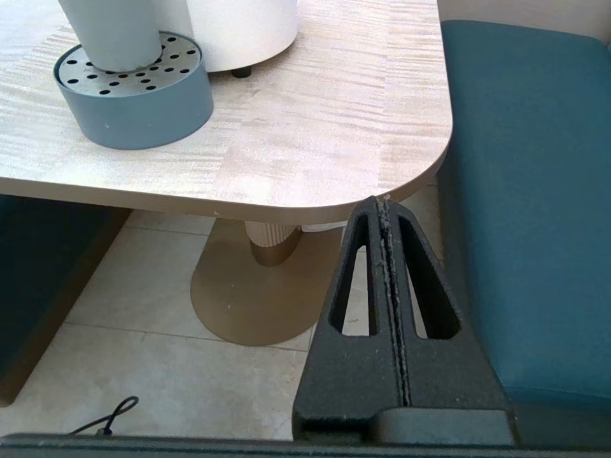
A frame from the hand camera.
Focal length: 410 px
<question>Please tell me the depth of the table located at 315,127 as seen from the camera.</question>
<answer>387 mm from the camera.</answer>
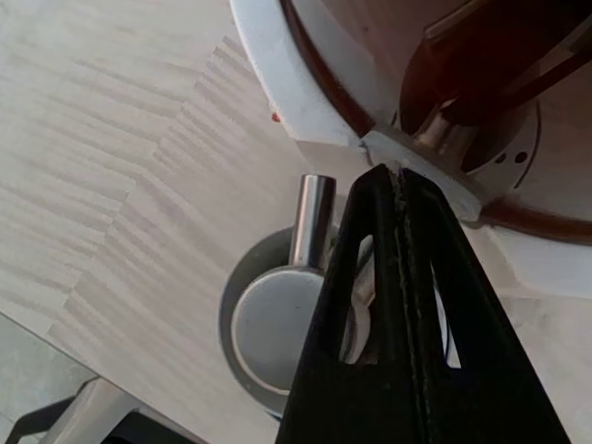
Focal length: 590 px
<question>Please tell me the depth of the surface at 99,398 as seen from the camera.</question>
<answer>931 mm from the camera.</answer>
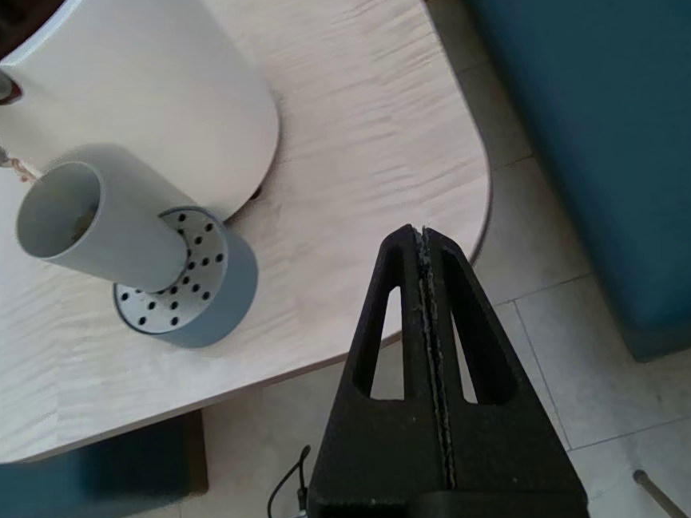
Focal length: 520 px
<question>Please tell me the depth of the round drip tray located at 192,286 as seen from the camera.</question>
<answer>450 mm from the camera.</answer>
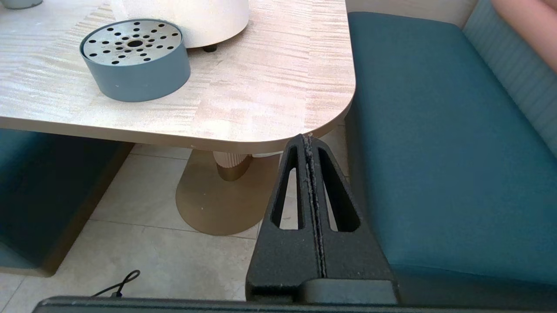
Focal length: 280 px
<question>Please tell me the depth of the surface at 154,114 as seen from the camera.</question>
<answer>336 mm from the camera.</answer>
